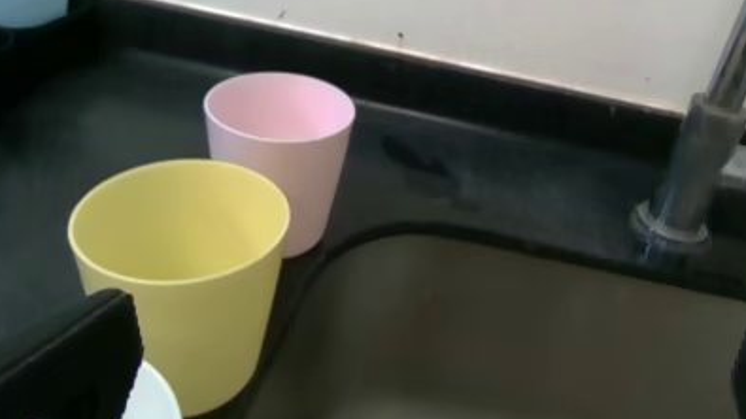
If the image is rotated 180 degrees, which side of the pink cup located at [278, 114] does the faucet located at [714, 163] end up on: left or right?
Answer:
left
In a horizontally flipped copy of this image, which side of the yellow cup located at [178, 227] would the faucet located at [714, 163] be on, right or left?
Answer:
left
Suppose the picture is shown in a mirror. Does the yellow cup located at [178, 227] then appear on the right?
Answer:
yes
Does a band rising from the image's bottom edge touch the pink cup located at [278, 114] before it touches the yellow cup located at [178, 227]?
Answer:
no
